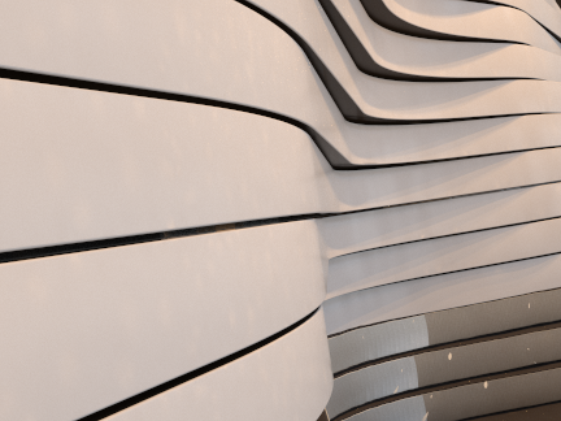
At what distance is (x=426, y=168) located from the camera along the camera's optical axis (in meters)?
5.39

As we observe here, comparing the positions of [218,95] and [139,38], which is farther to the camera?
[218,95]

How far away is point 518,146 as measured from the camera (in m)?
5.72

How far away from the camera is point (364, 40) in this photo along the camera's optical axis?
3901 millimetres

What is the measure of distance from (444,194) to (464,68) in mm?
597

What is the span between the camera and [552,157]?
5.90m

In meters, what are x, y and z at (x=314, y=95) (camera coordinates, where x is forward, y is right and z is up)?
(2.64, 0.08, 0.26)

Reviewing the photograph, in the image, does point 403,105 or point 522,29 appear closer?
point 403,105

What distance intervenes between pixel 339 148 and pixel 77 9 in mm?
2278

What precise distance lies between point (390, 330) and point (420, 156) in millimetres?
837

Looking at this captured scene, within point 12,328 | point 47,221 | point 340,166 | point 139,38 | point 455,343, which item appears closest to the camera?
point 12,328

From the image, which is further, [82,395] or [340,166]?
[340,166]

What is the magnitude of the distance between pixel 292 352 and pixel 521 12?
439 cm

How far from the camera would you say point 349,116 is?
14.7ft

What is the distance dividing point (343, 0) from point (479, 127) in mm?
2393

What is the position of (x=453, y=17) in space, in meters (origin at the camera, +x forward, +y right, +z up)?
(5.22, 0.79, 0.87)

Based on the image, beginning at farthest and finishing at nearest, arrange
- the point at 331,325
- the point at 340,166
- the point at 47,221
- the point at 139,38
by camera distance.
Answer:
1. the point at 331,325
2. the point at 340,166
3. the point at 139,38
4. the point at 47,221

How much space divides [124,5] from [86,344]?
17.5 inches

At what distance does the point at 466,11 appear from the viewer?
536cm

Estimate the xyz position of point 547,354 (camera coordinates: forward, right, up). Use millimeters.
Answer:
(5641, 1318, -710)

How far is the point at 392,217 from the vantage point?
531 cm

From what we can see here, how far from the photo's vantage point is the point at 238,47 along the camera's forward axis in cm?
180

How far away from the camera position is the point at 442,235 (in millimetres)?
5970
